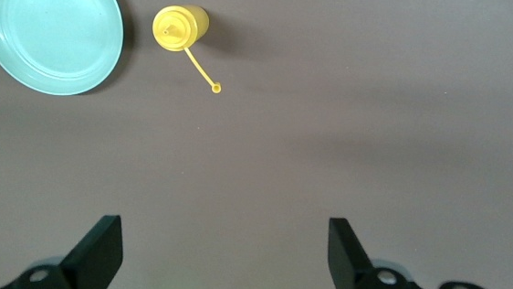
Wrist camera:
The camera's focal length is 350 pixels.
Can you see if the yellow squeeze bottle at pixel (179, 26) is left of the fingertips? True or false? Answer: true
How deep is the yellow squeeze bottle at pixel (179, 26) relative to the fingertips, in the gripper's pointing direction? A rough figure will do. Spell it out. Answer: twenty-one centimetres
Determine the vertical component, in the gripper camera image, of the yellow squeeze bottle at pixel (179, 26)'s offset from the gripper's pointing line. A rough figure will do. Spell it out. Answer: up by eleven centimetres
